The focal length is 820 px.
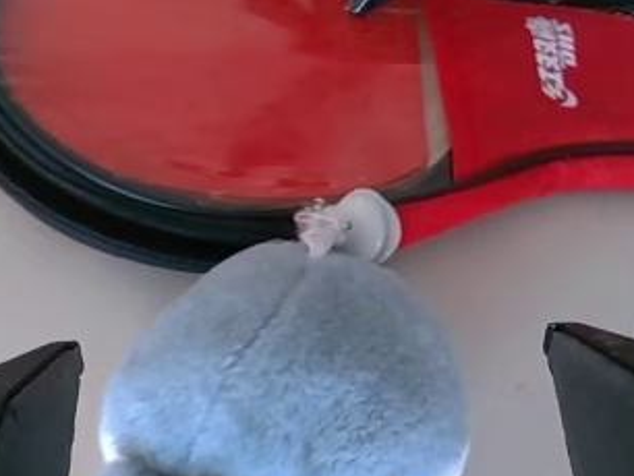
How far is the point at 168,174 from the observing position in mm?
261

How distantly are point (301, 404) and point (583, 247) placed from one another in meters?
0.15

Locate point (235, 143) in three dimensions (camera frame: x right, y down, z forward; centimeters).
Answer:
(-2.7, -3.0, 27.3)

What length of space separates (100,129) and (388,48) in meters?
0.11

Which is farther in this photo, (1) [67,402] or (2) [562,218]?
(2) [562,218]

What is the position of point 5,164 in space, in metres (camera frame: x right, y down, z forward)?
(-0.099, -0.023, 0.256)

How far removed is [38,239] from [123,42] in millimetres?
83

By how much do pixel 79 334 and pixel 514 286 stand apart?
5.40 inches

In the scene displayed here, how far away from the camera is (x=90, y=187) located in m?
0.25

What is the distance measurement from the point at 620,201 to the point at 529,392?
0.287 ft

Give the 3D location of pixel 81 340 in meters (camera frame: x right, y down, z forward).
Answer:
(-0.068, 0.030, 0.232)

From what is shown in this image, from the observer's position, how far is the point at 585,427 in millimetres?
111

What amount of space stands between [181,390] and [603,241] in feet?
0.57

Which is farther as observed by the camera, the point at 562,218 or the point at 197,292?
the point at 562,218

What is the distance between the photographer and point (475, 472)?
0.745 ft

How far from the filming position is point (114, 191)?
0.821 feet

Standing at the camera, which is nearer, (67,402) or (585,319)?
(67,402)

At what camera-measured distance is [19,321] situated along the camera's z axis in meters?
0.23

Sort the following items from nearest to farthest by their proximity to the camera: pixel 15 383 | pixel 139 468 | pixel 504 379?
pixel 15 383 < pixel 139 468 < pixel 504 379

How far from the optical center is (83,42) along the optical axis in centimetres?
28.9

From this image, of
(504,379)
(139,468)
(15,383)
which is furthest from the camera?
(504,379)

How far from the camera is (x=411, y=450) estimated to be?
170mm

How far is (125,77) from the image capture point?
0.28 meters
